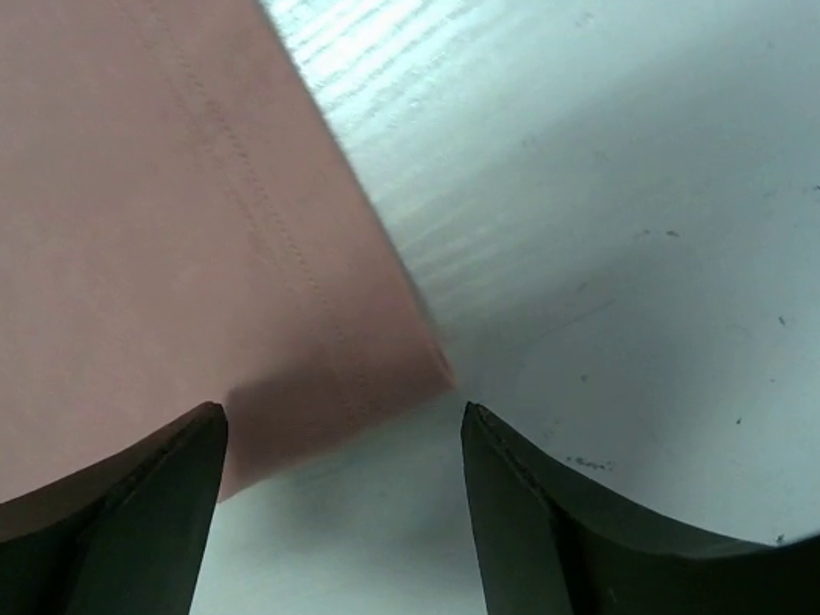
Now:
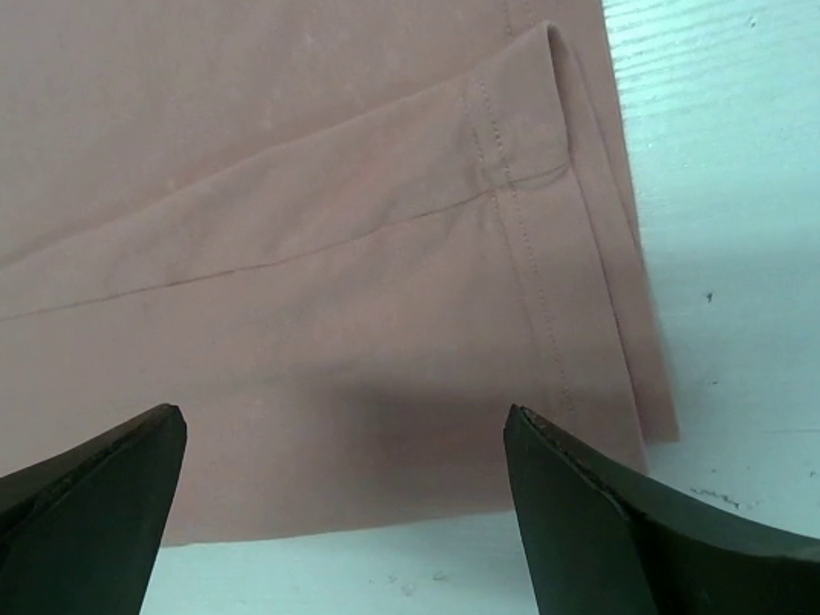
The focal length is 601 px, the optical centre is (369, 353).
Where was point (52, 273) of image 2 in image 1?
out of view
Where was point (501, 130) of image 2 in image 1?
[25, 142]
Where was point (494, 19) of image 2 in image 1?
out of view
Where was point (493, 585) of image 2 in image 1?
out of view
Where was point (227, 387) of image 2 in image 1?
out of view
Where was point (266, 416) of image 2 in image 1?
hidden
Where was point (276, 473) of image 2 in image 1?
hidden
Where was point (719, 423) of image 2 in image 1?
[452, 368]
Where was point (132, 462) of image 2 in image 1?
on the gripper
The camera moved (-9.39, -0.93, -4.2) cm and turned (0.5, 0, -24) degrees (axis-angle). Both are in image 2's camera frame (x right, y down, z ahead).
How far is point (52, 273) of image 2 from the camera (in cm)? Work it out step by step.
Match in image 1: out of view, so can't triangulate
Depth ~ 24.4 cm
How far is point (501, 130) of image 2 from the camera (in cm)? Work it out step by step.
Match in image 1: (25, 142)
Lens distortion: small
Corrected for the turn = (25, 142) rotated by (-0.5, 0, 24) degrees = (140, 27)
Shift in x = 140 - 501 = -361 px
Pixels from centre = 140 - 369 = -229 px
Depth = (focal length * move right - pixels from centre * move ahead) / shift = (601 * (-9.39) - (-229) * (-4.2)) / (-361) = (-5643.39 - 961.8) / (-361) = -6605.19 / (-361) = 18.3 cm
